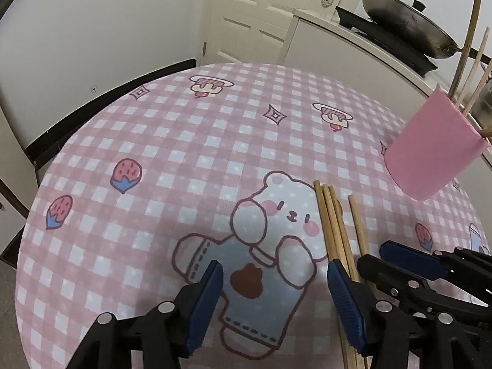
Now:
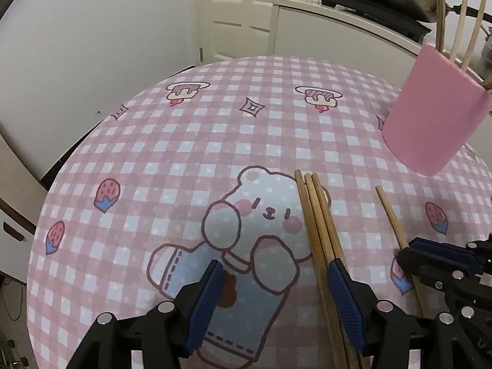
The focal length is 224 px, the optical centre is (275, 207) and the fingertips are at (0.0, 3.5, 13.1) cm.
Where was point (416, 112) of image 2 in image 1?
[420, 146]
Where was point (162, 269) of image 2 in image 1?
[189, 258]
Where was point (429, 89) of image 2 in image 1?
[434, 130]
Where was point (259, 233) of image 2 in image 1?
[283, 233]
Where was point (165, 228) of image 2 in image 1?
[193, 218]
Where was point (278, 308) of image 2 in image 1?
[298, 301]
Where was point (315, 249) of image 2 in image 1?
[331, 252]
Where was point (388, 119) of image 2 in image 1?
[391, 147]
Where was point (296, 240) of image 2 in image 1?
[314, 242]
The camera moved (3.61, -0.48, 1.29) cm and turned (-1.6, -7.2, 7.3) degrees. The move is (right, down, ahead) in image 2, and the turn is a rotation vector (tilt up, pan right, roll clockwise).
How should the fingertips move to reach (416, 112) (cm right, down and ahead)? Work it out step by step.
Same point in image 1: (420, 146)
Lens distortion: large, but it mostly cancels out here
Without the rotation = (420, 146) rotated by (1.6, 7.2, -7.3) degrees = (455, 111)
Disparity in x = 455 − 416 = 39 px
Pixels from centre = 455 − 275 = 180 px
Depth = (focal length × move right − pixels from centre × move ahead) / disparity = (224 × 3.61 − 180 × 1.29) / 39 = (808.64 − 232.2) / 39 = 576.44 / 39 = 14.8 cm
Right of the camera ≈ 11.8 cm
Down from the camera ≈ -8.0 cm
Offset = (right, down, depth) − fingertips = (11.8, -8.0, 14.8) − (0.0, 3.5, 13.1) = (11.8, -11.5, 1.7) cm
If I closed now, would that point be between the fingertips? no
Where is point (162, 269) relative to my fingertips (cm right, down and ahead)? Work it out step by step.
Same point in image 1: (189, 258)
Lens distortion: too large to triangulate
Depth by eye ≈ 11.8 cm
Right of the camera ≈ -6.8 cm
Down from the camera ≈ 3.7 cm
Offset = (right, down, depth) − fingertips = (-6.8, 3.7, 11.8) − (0.0, 3.5, 13.1) = (-6.8, 0.2, -1.3) cm
If I closed now, would that point be between the fingertips? no
